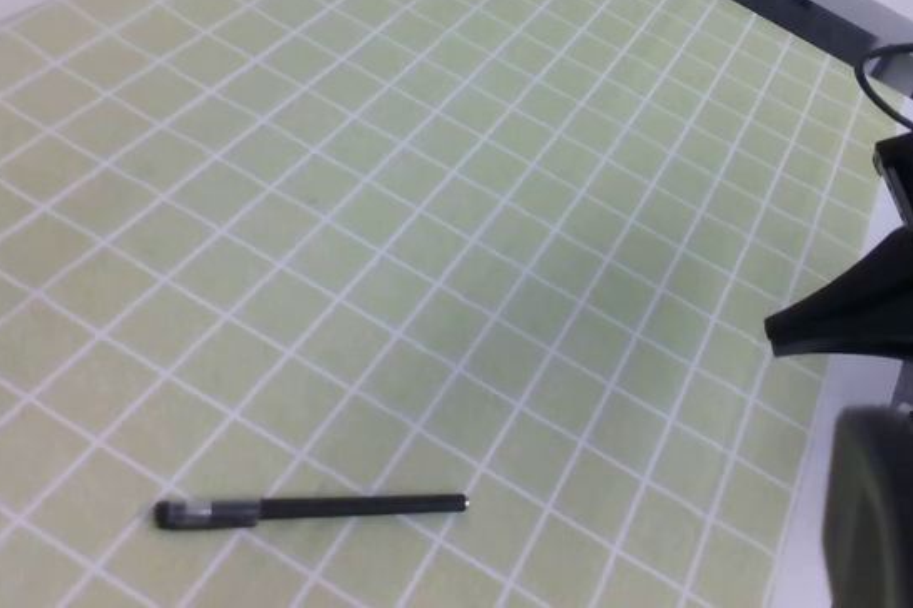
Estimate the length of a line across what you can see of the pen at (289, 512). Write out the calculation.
Physical size ≈ 14.5 cm
Edge pixels: (154, 515), (464, 509)
Size in pixels = √((464 − 154)² + (515 − 509)²) = 310 px
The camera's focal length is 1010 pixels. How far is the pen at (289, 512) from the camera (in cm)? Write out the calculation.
Depth = focal length × physical size / size in pixels = 1010 × 14.5 / 310 = 47.2 cm
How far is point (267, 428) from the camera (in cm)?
50.0
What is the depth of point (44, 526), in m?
0.434
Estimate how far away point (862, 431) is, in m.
0.104
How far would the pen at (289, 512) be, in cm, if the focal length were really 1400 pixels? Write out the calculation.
Depth = focal length × physical size / size in pixels = 1400 × 14.5 / 310 = 65.5 cm
